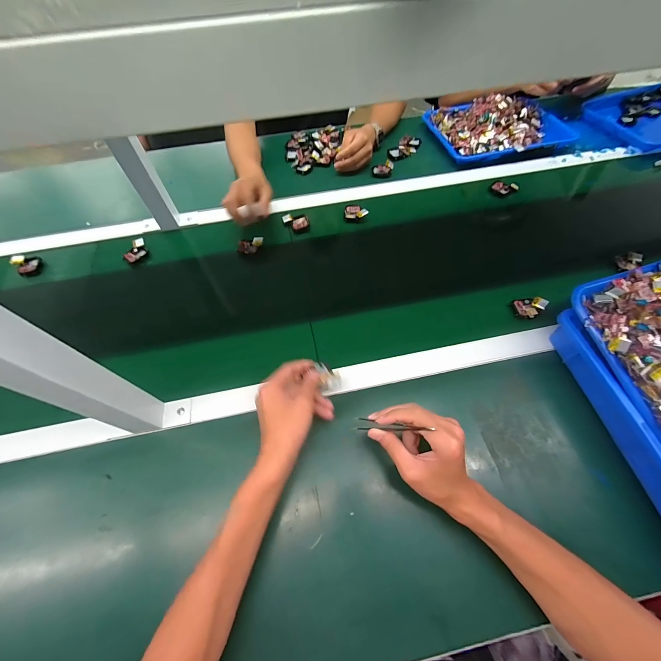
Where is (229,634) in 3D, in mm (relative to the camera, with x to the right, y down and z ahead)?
(-100, 302, 299)

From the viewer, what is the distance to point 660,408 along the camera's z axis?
1.166 ft

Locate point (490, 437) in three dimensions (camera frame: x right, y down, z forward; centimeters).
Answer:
(22.2, 14.9, 41.6)

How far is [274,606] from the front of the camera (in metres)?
0.331

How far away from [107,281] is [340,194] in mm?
502

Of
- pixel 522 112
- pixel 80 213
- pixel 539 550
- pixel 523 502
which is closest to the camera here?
pixel 539 550

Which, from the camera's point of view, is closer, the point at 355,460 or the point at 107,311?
the point at 355,460

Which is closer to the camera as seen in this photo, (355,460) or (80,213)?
(355,460)

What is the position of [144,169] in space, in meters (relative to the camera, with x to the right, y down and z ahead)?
(-0.344, -0.297, 0.555)

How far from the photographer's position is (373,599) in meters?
0.341

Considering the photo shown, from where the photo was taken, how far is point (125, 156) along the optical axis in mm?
525

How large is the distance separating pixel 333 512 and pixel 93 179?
41.30 inches

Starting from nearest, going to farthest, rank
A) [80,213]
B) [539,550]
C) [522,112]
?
[539,550] < [522,112] < [80,213]

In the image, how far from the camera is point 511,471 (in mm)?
400

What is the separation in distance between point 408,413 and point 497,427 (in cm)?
17.9

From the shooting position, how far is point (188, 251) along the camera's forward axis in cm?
65.7

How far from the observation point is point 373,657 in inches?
12.50

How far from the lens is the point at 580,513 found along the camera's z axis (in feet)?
1.245

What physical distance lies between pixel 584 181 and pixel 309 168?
2.074 metres

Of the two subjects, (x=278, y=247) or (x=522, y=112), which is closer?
(x=278, y=247)

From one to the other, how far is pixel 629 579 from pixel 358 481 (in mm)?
326

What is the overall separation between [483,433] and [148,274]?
652 millimetres

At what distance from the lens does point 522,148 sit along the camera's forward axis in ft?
2.351
